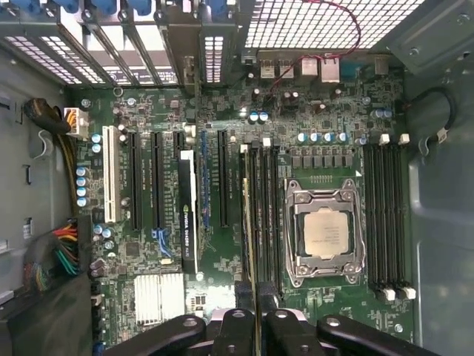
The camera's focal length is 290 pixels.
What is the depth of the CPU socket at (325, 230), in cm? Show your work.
Actual size ≈ 7.7 cm
Endpoints: (284, 233), (360, 228)
Size in the image = √((360 − 284)² + (233 − 228)²) = 76 px
Distance = focal length × actual size ÷ size in the image = 290 × 7.7 ÷ 76 = 29.4 cm
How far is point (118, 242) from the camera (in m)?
0.272
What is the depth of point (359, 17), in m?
0.202
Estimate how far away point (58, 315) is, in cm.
19.6
